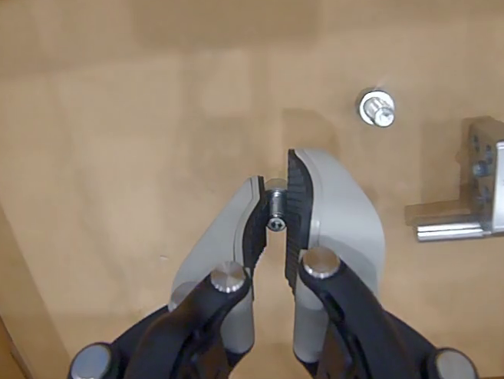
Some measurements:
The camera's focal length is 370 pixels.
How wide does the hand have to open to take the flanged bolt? 0.5 in
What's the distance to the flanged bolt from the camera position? 5.1 in
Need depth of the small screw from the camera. 4.8 in
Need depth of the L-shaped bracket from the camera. 4.9 in
